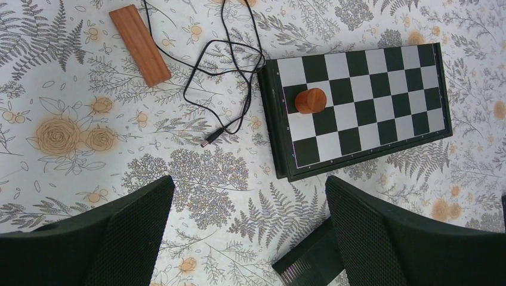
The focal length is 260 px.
To line up with the gripper, the wooden cylinder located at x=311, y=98 should be shifted sideways, as seen in the image, to the left.
To get the wooden block located at x=125, y=16 to the position of the wooden cylinder located at x=311, y=98, move it in camera terms 214 mm right, 90 mm down and 18 mm forward.
